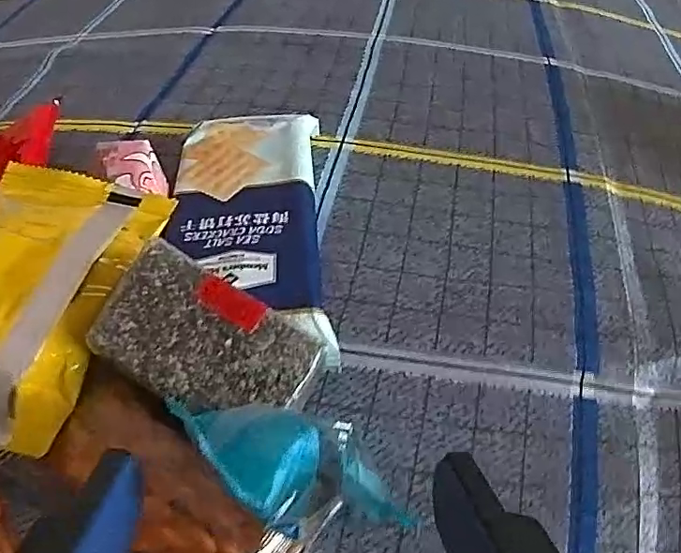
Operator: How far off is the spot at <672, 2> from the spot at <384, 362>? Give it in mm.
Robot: 460 mm.
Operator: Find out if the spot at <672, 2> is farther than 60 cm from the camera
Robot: No.
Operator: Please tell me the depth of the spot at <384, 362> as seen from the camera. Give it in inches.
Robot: 7.2 in.
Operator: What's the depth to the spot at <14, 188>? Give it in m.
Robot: 0.183 m.
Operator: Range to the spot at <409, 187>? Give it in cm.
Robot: 23.8 cm.
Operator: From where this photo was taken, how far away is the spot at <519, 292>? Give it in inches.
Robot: 8.0 in.
